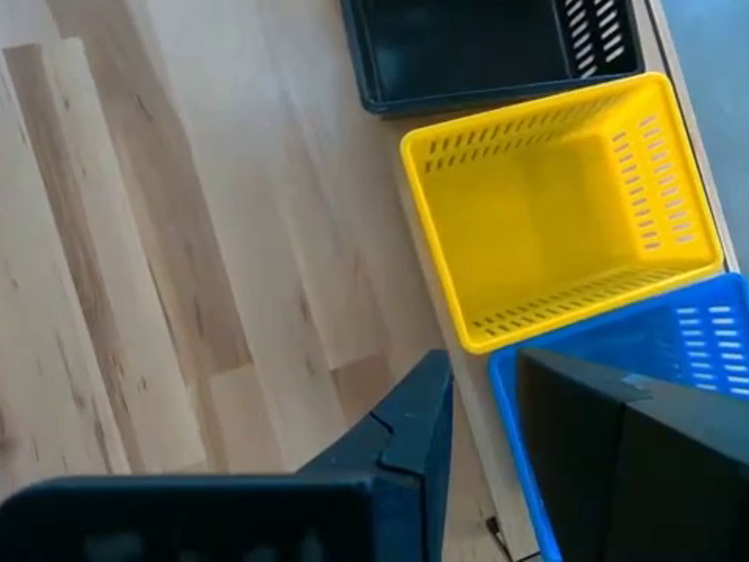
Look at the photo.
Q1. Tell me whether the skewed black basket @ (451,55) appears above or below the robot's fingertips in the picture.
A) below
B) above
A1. B

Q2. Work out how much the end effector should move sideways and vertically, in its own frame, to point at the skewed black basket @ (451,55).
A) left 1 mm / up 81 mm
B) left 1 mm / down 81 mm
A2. A

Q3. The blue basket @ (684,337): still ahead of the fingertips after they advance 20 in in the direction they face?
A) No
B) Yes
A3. A

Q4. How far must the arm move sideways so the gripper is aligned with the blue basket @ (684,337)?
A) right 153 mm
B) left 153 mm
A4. A

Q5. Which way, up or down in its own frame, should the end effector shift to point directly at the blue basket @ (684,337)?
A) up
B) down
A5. B

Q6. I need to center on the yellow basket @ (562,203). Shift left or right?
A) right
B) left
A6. A

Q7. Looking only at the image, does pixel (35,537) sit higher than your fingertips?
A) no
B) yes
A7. A

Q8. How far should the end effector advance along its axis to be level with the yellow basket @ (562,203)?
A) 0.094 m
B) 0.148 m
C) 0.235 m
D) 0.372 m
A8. C

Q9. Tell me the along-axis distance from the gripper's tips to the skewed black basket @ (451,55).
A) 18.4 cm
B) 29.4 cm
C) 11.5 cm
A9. B

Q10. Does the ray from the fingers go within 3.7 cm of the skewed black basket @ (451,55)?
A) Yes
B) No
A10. B

